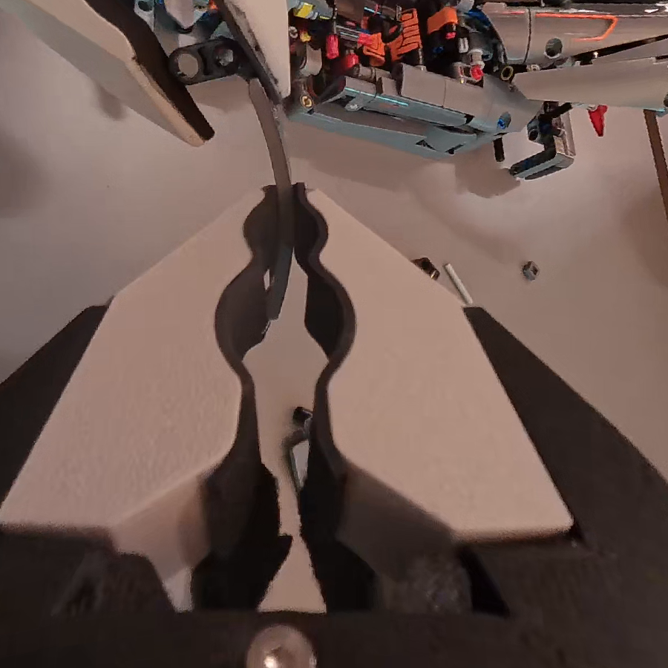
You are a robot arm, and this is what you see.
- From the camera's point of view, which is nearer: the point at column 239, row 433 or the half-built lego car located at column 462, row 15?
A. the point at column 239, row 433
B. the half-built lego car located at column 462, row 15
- A.
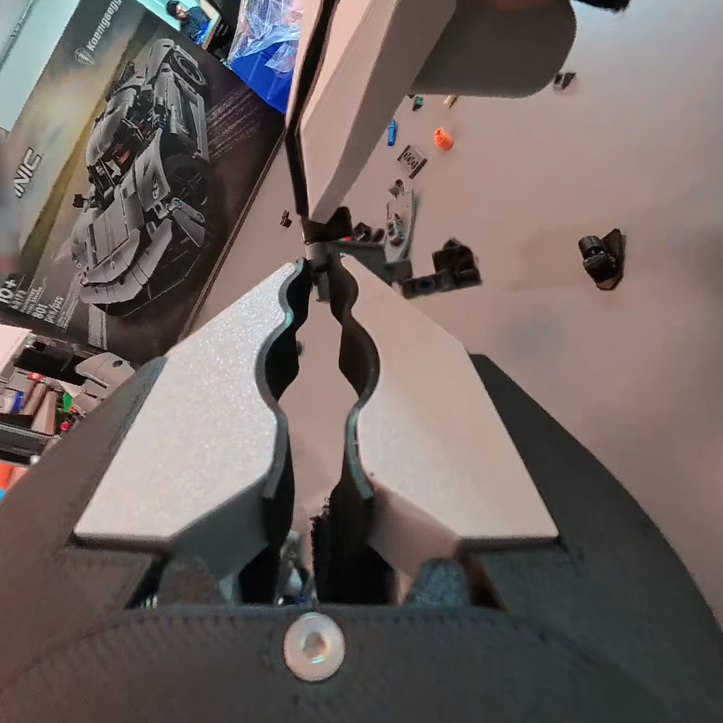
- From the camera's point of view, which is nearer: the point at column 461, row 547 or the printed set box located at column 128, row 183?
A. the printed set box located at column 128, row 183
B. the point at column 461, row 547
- B.
